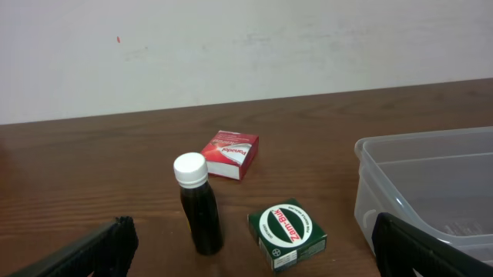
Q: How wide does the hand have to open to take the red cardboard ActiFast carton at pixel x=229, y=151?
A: 7.5 cm
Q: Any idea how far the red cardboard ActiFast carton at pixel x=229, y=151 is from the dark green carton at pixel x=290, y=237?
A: 16.5 cm
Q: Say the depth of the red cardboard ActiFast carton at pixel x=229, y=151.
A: 37.6 cm
